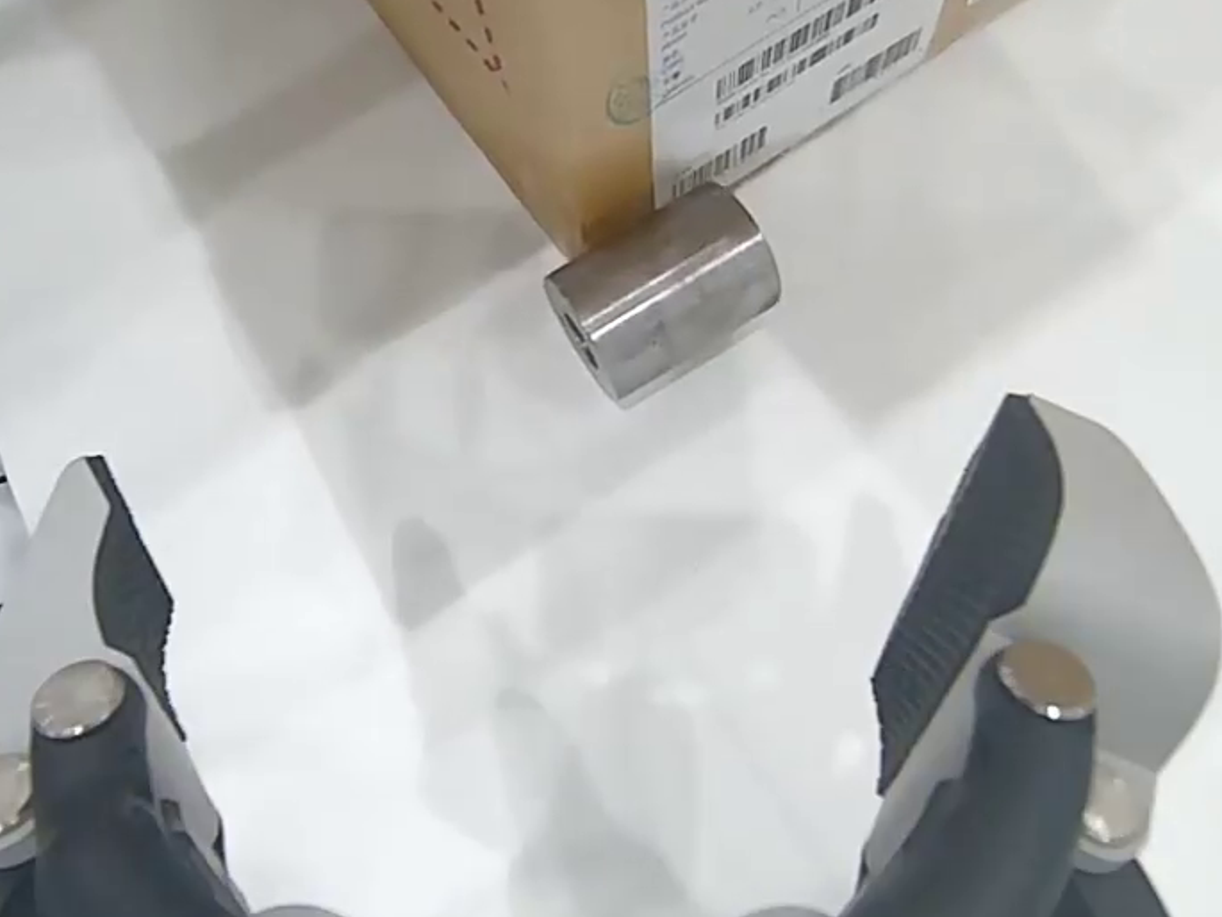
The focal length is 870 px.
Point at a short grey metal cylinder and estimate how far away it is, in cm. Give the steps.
Location: (657, 302)
Endpoints: (574, 348), (763, 235)
Size in pixels = √((763 − 574)² + (348 − 235)²) = 220 px
True size ≈ 5.8 cm
Depth = focal length × true size / size in pixels = 870 × 5.8 / 220 = 22.9 cm
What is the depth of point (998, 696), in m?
0.071
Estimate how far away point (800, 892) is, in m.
0.198
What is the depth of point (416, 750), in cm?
21.9
